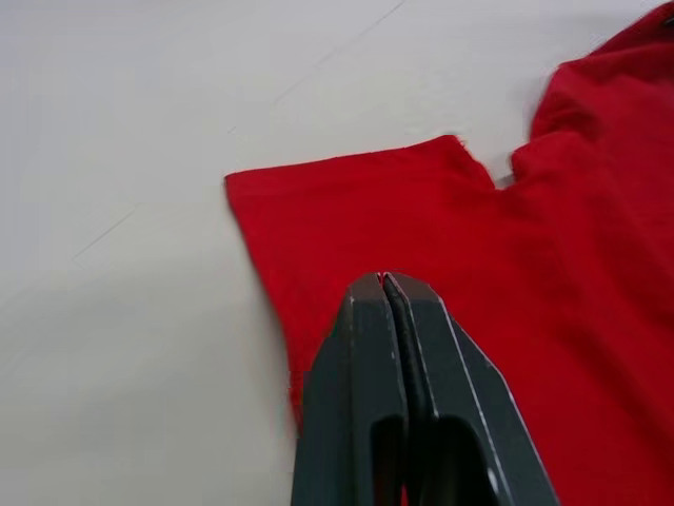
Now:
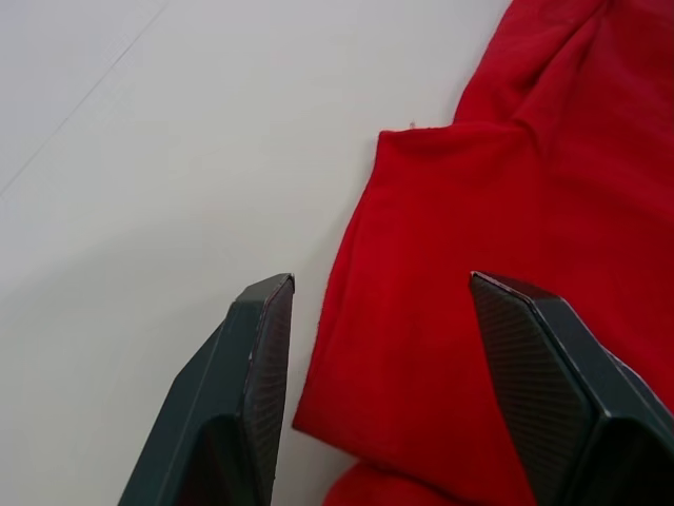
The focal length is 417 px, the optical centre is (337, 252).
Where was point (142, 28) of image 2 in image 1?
[265, 72]
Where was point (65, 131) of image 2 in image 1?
[181, 145]
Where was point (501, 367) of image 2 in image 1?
on the gripper
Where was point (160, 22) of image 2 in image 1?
[282, 70]
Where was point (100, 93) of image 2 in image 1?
[219, 119]
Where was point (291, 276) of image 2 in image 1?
moved
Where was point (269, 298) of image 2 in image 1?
on the gripper
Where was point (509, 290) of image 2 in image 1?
on the gripper
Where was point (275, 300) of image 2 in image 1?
on the gripper
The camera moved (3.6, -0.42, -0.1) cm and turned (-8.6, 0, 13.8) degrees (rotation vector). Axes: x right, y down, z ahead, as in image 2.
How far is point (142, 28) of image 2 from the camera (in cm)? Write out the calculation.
In image 1: (265, 72)
Lens distortion: small
Corrected for the turn = (265, 72) rotated by (8.6, 0, -13.8) degrees = (207, 18)
Disparity in x = 207 - 142 = 65 px
Pixels from centre = 207 - 337 = -130 px
Depth = (focal length × move right - pixels from centre × move ahead) / disparity = (417 × 3.6 - (-130) × (-0.1)) / 65 = (1501.2 - 13) / 65 = 1488.2 / 65 = 22.9 cm
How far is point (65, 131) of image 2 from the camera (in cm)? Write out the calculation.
In image 1: (181, 145)
Lens distortion: small
Corrected for the turn = (181, 145) rotated by (8.6, 0, -13.8) degrees = (144, 119)
Disparity in x = 144 - 65 = 79 px
Pixels from centre = 144 - 337 = -193 px
Depth = (focal length × move right - pixels from centre × move ahead) / disparity = (417 × 3.6 - (-193) × (-0.1)) / 79 = (1501.2 - 19.3) / 79 = 1481.9 / 79 = 18.8 cm
